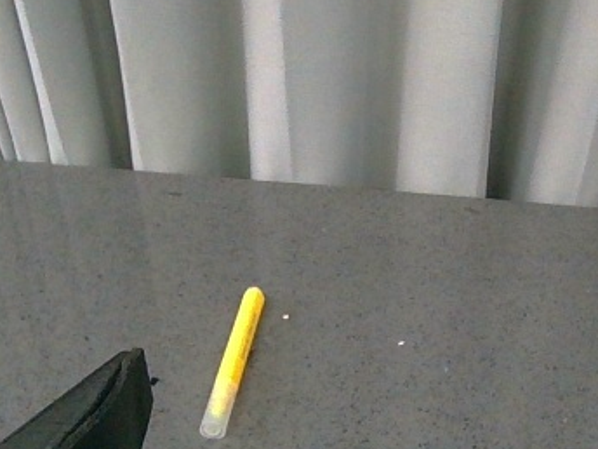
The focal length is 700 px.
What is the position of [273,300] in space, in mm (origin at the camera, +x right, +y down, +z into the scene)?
(-18, 57, 527)

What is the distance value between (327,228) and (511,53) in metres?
0.233

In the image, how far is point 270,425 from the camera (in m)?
0.420

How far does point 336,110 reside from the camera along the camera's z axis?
0.657 meters

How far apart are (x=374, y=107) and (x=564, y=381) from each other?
32.8 cm

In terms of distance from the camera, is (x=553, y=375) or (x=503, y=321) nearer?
(x=553, y=375)

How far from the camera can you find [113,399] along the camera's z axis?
89 mm

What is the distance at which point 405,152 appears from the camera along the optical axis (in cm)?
66.4

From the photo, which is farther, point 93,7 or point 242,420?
point 93,7

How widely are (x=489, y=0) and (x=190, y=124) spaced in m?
0.308

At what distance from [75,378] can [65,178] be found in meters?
0.297

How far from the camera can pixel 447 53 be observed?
595 millimetres

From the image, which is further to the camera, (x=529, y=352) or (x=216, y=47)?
(x=216, y=47)

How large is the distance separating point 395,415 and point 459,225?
0.245 metres

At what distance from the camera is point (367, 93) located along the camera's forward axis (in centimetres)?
66.0

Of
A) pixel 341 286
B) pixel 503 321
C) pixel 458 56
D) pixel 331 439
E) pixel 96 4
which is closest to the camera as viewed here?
pixel 331 439

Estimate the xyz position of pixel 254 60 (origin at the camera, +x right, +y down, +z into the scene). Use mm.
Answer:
(-39, -149, 638)

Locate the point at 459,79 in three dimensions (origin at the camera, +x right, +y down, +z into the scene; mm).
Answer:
(142, -128, 604)

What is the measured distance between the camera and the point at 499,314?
50.8cm

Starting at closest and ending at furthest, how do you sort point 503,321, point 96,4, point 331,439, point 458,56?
point 331,439 → point 503,321 → point 458,56 → point 96,4

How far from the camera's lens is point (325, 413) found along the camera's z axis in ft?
1.403

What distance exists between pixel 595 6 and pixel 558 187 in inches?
6.86

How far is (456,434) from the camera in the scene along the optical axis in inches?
16.14
